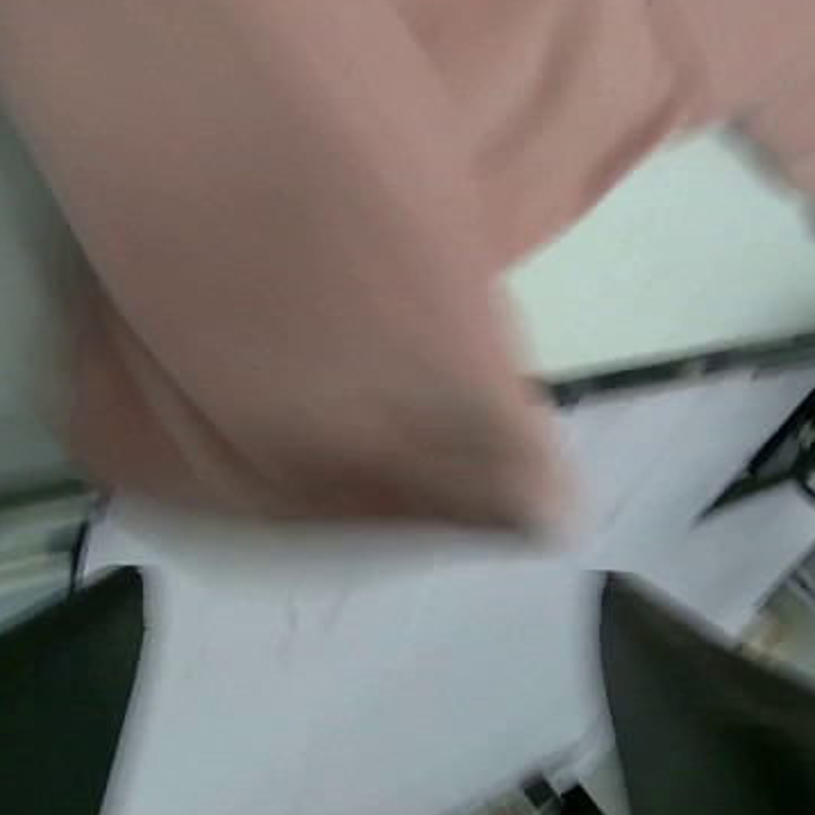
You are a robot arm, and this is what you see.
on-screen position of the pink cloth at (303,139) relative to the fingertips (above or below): Above.
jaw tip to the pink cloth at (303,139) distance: 7.6 centimetres.
